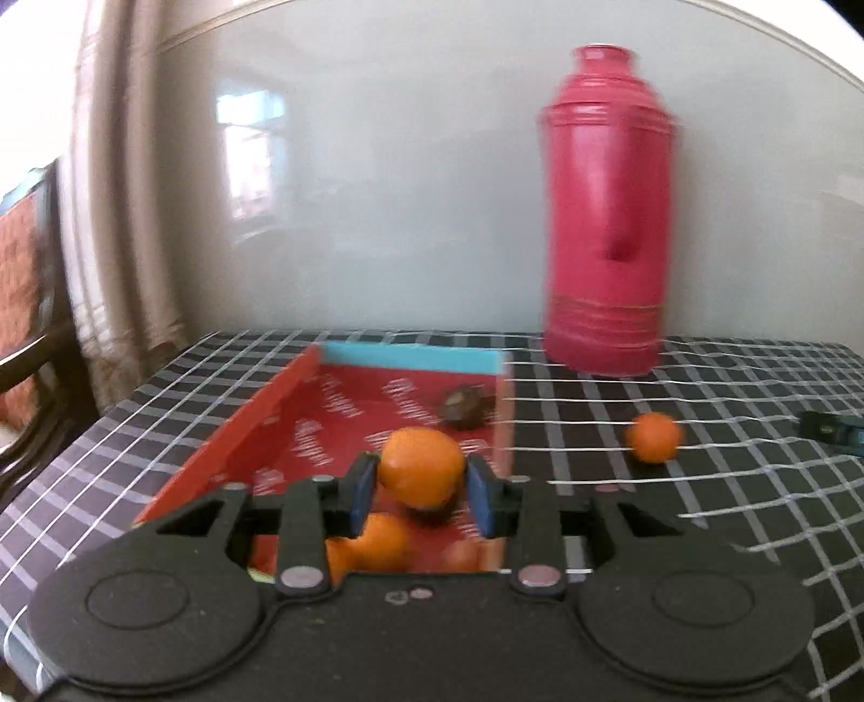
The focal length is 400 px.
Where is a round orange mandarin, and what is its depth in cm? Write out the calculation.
Position in the image: (423, 476)
Opposite edges: (415, 510), (427, 427)
Size in pixels = √((427 - 415)² + (510 - 427)²) = 84 px
Physical size ≈ 3.2 cm
Distance = focal length × physical size / size in pixels = 400 × 3.2 / 84 = 15.2 cm
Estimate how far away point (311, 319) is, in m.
0.592
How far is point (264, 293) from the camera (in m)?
0.586
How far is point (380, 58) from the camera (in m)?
0.428
